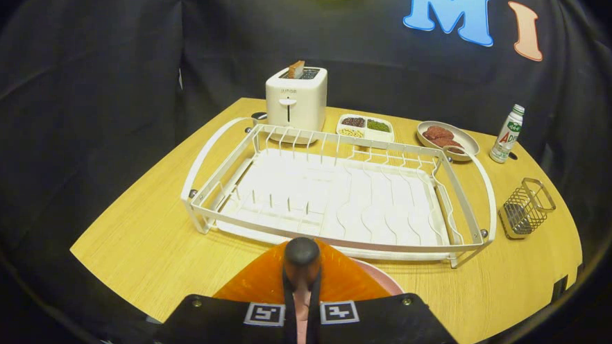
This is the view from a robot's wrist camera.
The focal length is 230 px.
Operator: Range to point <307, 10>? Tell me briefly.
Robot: Estimated at 0.57 metres.
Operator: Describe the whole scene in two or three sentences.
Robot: A light wood tabletop stands in front of dark fabric, with an empty white dish rack in the middle. Behind the rack are a white toaster with bread in it, a divided dish of food and a bowl of reddish-brown food, while a bottle and a small wire basket sit on the right. Black gripper parts with square markers and an orange piece appear at the bottom.
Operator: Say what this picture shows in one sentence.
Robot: A wrist or gripper camera looks over a light wooden table holding an empty white dish rack, a toaster, food dishes, a bottle and a small wire basket.
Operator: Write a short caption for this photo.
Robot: White dish rack on a wooden table
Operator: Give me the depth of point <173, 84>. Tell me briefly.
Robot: Depth: 0.73 metres.
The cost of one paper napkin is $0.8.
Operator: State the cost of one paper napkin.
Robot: One paper napkin costs $0.8.
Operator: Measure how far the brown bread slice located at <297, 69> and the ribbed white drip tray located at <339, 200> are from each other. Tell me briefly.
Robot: Estimated: 0.36 metres.
